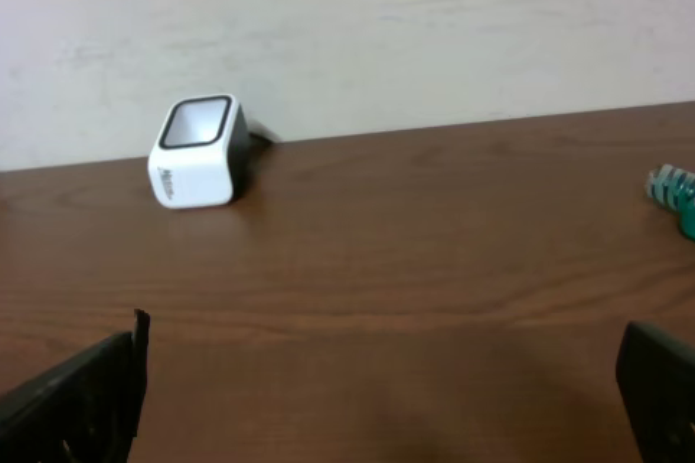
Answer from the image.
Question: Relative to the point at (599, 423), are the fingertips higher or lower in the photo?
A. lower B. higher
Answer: B. higher

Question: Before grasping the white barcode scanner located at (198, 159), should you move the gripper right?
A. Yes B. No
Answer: B. No

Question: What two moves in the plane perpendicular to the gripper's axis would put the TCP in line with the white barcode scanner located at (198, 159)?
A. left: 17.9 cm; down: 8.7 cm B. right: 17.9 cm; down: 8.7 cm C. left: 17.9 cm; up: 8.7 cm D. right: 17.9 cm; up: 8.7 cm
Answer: A. left: 17.9 cm; down: 8.7 cm

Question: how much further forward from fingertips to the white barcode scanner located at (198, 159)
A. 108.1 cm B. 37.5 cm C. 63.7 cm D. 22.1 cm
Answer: B. 37.5 cm

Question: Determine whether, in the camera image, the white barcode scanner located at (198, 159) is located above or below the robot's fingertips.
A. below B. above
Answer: B. above

